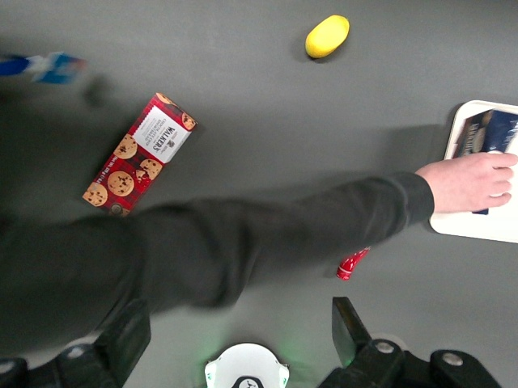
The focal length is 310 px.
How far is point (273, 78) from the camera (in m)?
0.54
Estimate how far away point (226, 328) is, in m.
0.70
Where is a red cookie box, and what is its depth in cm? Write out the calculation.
Pixel: (157, 135)
Opposite edges: (104, 207), (177, 106)
Size in the image = √((177 − 104)² + (207 − 106)²) = 125 px
Real size ≈ 21.7 cm
Distance from the camera = focal length × real size / size in the image = 310 × 21.7 / 125 = 53.8 cm
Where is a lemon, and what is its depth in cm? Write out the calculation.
Pixel: (329, 34)
Opposite edges: (308, 53), (346, 19)
Size in the image = √((346 − 308)² + (53 − 19)²) = 51 px
Real size ≈ 7.7 cm
Distance from the camera = focal length × real size / size in the image = 310 × 7.7 / 51 = 46.8 cm
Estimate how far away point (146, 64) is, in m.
0.52
